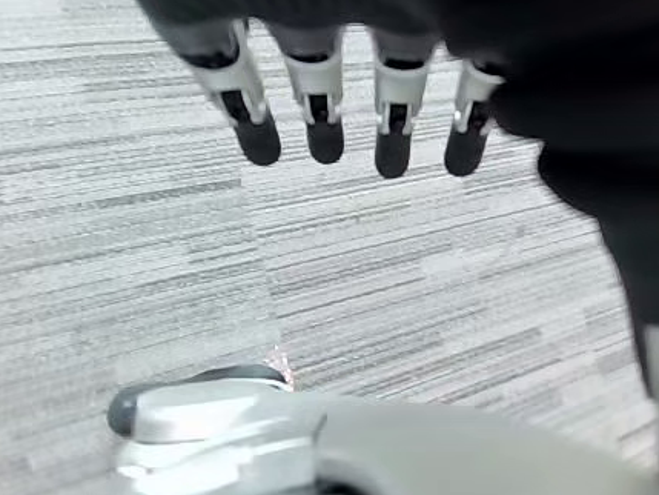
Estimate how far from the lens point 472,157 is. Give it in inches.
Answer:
6.6 in from the camera.
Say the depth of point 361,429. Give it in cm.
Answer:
Somewhere near 16.8 cm.
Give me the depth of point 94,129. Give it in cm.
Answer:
It's roughly 53.2 cm from the lens.
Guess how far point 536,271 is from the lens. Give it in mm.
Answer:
Its depth is about 624 mm.
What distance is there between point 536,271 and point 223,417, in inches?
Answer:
Close to 21.0 in.
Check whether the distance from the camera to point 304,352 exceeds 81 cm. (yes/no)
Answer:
no
